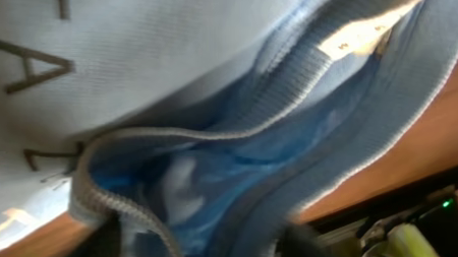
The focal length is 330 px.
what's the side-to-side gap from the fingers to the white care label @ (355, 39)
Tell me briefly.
I'd say 3.9 cm to the right.
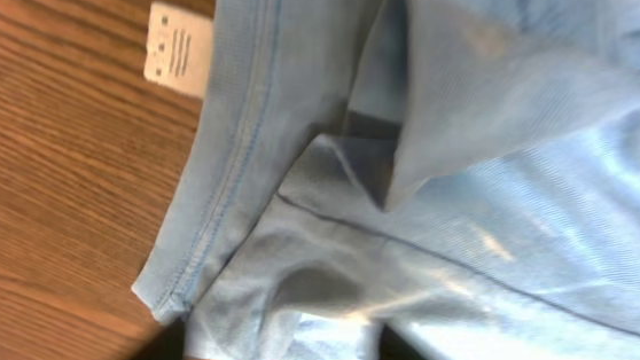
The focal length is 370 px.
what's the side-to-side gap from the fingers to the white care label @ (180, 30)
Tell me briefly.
I'd say 3.4 cm to the left.
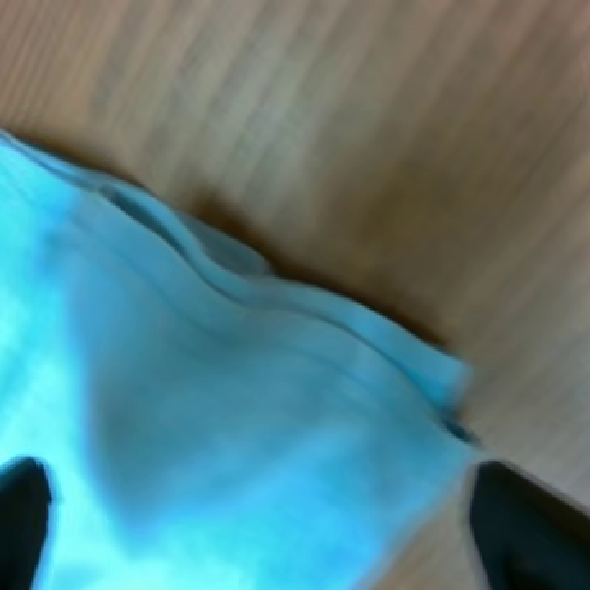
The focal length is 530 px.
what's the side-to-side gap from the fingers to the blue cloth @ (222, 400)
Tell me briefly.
I'd say 1.1 cm to the left.
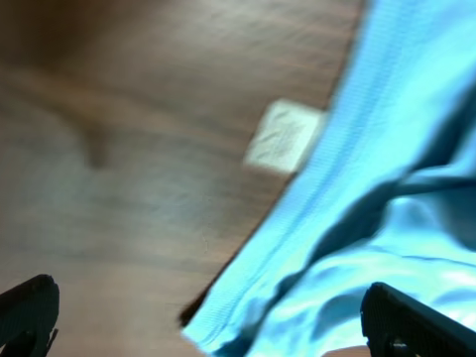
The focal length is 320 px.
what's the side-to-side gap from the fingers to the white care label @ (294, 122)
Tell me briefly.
I'd say 3.1 cm to the right.
